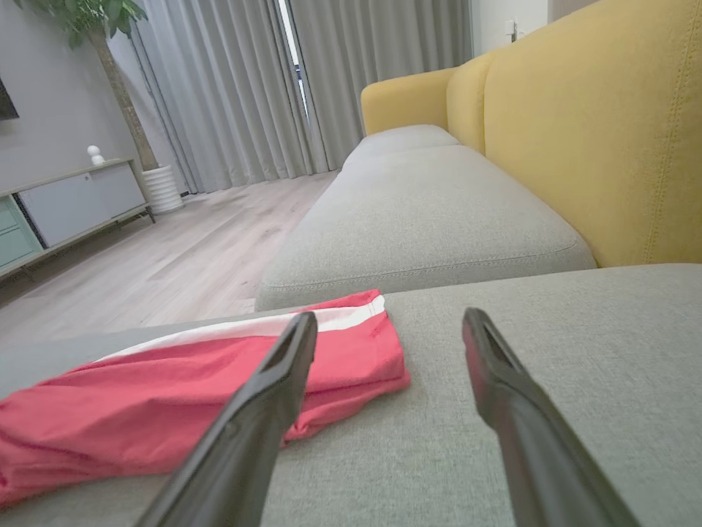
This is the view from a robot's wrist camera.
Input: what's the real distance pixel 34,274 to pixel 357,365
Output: Approx. 110.1 inches.
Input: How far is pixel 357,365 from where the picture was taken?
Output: Approx. 10.1 inches.
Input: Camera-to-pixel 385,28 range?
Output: Approx. 122.6 inches.
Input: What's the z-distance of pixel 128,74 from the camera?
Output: Approx. 132.6 inches.
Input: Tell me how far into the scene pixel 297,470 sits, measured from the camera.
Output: Approx. 8.1 inches.
